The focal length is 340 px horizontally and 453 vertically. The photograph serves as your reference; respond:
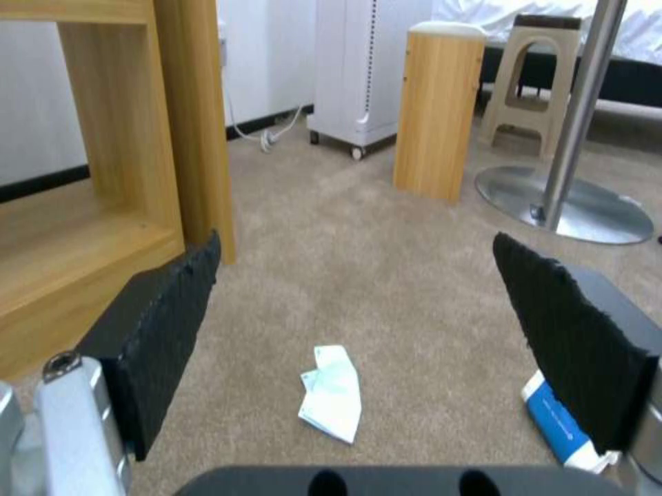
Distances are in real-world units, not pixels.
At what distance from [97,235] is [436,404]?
2.311 ft

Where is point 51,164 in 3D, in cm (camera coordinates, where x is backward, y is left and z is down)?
(-101.5, 85.6, -18.3)

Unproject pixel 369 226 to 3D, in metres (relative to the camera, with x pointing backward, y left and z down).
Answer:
(-0.987, -0.110, -0.041)

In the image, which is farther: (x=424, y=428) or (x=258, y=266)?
(x=258, y=266)

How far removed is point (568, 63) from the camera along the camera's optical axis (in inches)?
59.84

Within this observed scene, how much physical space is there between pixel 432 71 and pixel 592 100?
19.87 inches

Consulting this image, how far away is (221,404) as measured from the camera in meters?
0.521

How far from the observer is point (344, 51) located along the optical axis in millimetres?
1312

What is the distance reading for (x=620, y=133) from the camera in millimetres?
2132

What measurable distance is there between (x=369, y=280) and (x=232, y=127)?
109.4 cm

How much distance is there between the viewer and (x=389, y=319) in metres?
0.689

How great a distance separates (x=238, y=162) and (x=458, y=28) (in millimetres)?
864

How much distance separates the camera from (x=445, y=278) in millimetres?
810

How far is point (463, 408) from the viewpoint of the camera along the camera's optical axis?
0.536 metres

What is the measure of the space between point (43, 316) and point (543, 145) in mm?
1892

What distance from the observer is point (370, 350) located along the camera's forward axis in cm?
62.4

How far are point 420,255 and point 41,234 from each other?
849 millimetres

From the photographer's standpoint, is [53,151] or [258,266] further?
[53,151]

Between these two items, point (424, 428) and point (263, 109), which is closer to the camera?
point (424, 428)

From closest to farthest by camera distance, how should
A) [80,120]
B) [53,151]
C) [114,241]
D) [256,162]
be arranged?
1. [114,241]
2. [80,120]
3. [53,151]
4. [256,162]

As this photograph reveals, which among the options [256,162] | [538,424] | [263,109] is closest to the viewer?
[538,424]

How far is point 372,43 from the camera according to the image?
4.114 feet

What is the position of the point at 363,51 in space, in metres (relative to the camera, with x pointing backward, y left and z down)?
(-1.260, -0.117, -0.549)
